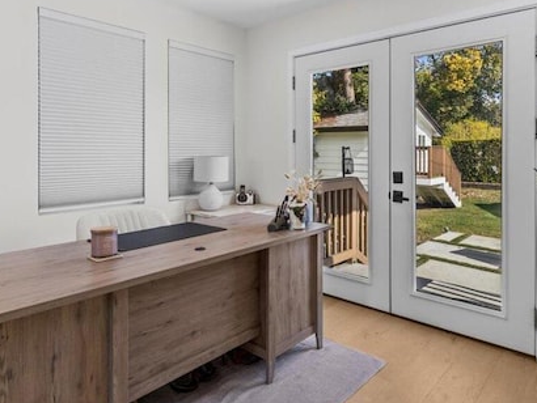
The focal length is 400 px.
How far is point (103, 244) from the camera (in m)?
1.825
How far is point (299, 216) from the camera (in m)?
2.514
